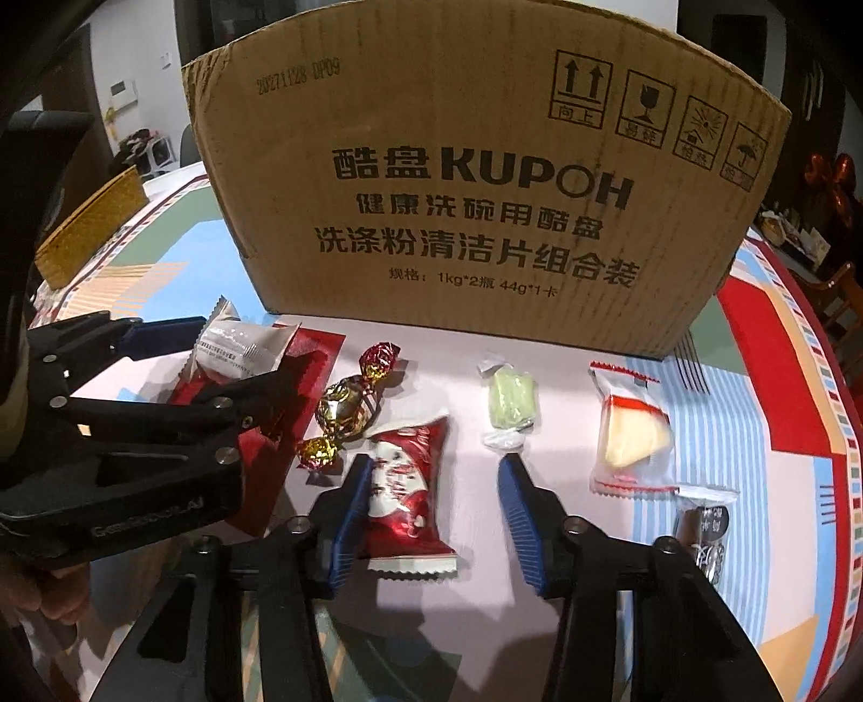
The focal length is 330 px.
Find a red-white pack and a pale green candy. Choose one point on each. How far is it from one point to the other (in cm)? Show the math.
Red-white pack: pixel (636, 437), depth ≈ 11.8 cm
Pale green candy: pixel (513, 391), depth ≈ 13.2 cm
Difference across the image ≈ 5.5 cm
Depth difference = 13.2 − 11.8 = 1.4 cm
Distance = √(difference across the image² + depth difference²) = √(5.5² + 1.4²) = 5.7 cm
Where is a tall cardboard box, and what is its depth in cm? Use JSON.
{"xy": [532, 169], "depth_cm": 8.8}
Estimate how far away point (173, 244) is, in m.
0.26
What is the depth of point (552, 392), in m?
0.14
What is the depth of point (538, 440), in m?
0.13
